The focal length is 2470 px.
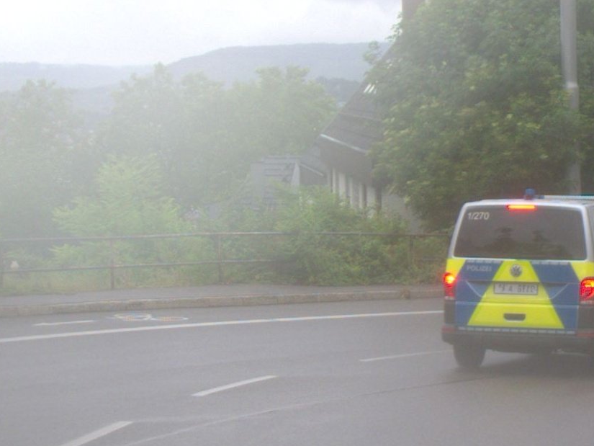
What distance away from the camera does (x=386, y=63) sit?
51.0 metres

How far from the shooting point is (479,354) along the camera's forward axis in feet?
89.1

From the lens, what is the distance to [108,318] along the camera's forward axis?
1372 inches

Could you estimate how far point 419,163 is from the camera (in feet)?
157

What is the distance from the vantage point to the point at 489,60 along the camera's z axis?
4913 cm

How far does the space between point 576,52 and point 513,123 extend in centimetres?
200

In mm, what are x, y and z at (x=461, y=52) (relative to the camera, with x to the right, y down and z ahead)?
(3297, -3385, 49648)

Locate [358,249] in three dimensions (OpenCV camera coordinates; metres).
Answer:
(1.06, 0.46, 42.93)

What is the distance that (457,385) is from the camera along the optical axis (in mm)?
26777

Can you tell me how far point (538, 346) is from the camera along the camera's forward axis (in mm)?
26703

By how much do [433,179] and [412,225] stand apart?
5480 mm

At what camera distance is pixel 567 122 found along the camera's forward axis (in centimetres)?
4707

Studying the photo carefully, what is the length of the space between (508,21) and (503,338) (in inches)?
926

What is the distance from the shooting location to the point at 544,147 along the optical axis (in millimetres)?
46243

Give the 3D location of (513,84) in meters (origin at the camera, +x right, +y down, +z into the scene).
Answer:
(4.10, -2.61, 47.02)
